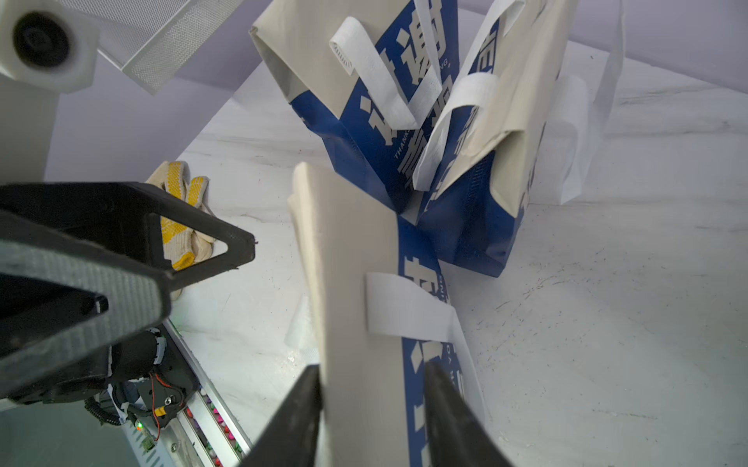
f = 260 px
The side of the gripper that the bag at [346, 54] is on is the left.
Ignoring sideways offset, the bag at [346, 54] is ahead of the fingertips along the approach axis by 17.7 cm.
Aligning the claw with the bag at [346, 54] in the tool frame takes 2.0 cm left and 11.0 cm up.
